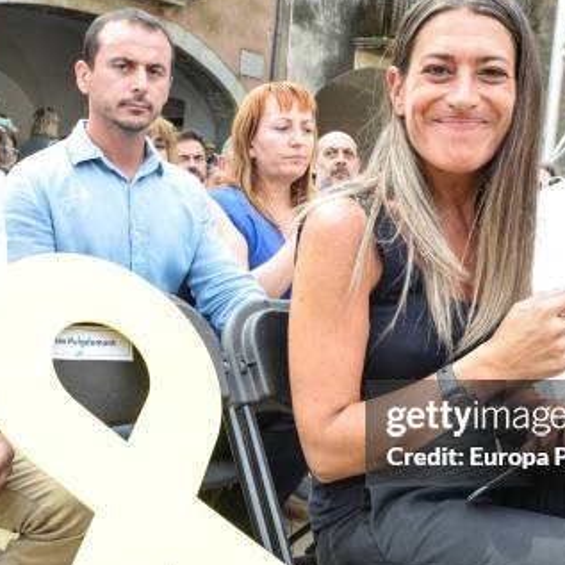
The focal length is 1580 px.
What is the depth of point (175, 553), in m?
1.65
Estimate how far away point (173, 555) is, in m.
1.65
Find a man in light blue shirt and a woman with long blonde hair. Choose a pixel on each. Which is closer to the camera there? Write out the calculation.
Man in light blue shirt: pixel (123, 177), depth ≈ 274.1 cm
Woman with long blonde hair: pixel (471, 359), depth ≈ 175.4 cm
Compare the depths: 175.4 < 274.1
Closer: woman with long blonde hair
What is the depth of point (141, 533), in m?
1.65
